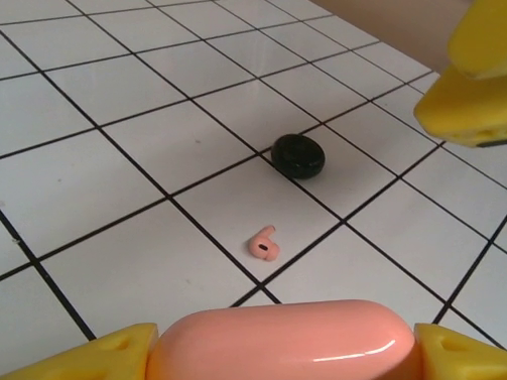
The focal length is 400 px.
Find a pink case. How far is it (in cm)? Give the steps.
Location: (318, 372)
Edge pixels: (147, 371), (419, 371)
Apparent size = 419 - 147 = 272 px
True size ≈ 5.4 cm
Distance from the camera = focal length * true size / apparent size = 400 * 5.4 / 272 = 7.9 cm
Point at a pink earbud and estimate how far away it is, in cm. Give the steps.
Location: (264, 249)
Edge pixels: (260, 232), (267, 260)
Apparent size = sqrt((267 - 260)^2 + (260 - 232)^2) = 29 px
True size ≈ 2.1 cm
Distance from the camera = focal length * true size / apparent size = 400 * 2.1 / 29 = 29.0 cm
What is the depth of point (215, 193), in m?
0.319
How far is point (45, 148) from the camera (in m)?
0.309
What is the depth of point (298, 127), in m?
0.413
